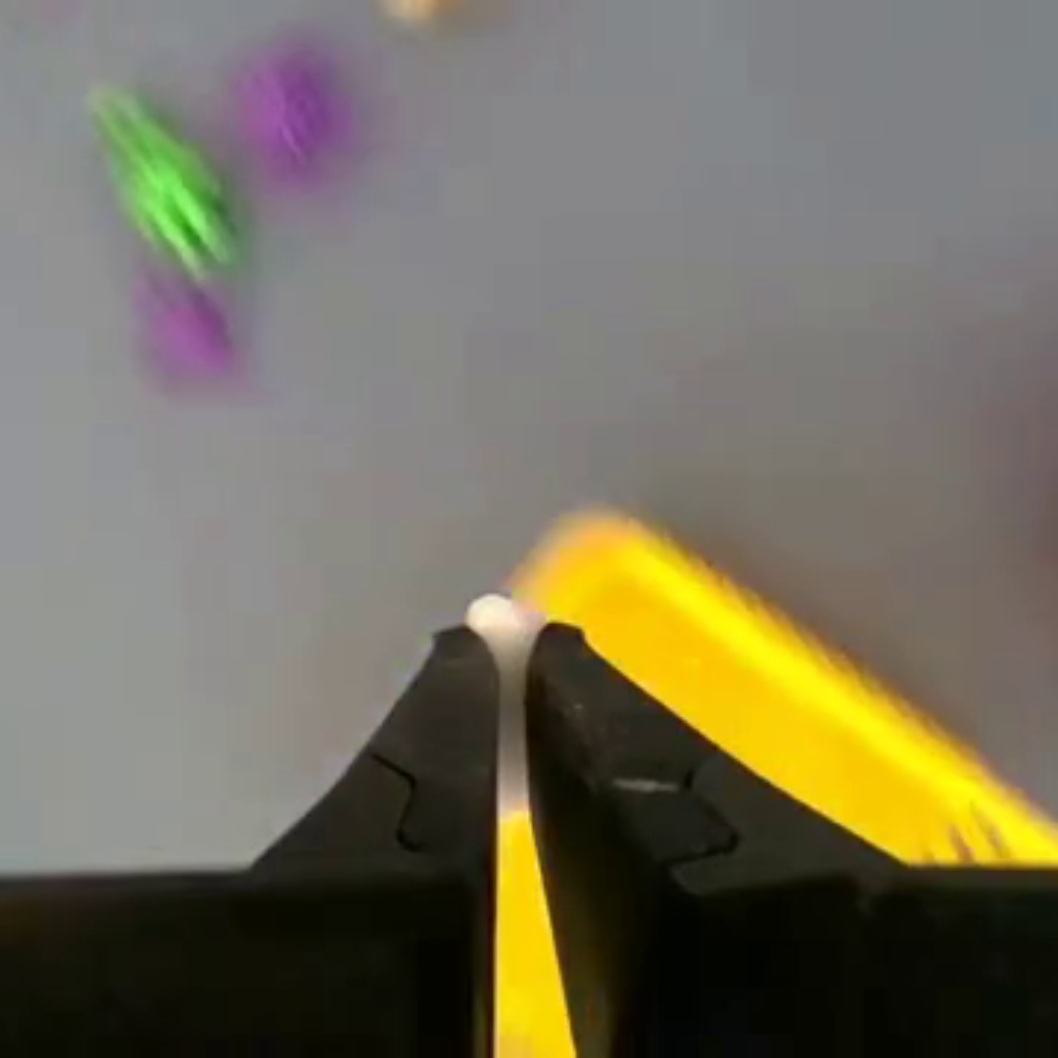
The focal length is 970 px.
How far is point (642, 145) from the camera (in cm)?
17.9
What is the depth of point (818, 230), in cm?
17.5
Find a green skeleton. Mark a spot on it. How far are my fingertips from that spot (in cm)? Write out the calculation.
Where the fingertips would meet: at (514, 689), depth ≈ 10.9 cm
Green skeleton: at (171, 192), depth ≈ 19.9 cm
Forward = object depth − fingertip depth = 19.9 − 10.9 = 9.0 cm
Right of the fingertips ≈ -6.2 cm
Down from the fingertips ≈ -8.7 cm
Distance = √(forward² + right² + down²) = √(9.0² + (-6.2)² + (-8.7)²) = 14.0 cm
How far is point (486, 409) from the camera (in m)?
0.203
